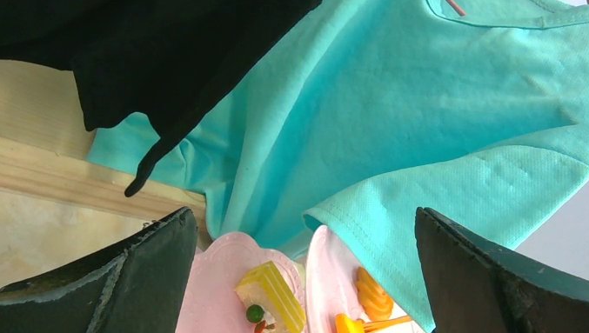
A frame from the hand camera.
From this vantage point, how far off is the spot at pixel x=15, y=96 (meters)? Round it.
0.36 m

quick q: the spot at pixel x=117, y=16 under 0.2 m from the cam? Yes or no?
no

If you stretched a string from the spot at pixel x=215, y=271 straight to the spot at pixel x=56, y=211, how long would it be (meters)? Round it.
0.16 m

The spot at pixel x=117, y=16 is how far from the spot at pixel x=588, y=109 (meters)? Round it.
0.31 m

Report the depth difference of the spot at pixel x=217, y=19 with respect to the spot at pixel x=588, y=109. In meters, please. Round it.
0.04 m

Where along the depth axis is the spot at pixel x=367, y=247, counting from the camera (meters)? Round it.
0.24 m

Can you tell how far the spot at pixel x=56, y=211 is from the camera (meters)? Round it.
0.34 m

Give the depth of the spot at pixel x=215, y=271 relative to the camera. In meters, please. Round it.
0.30 m

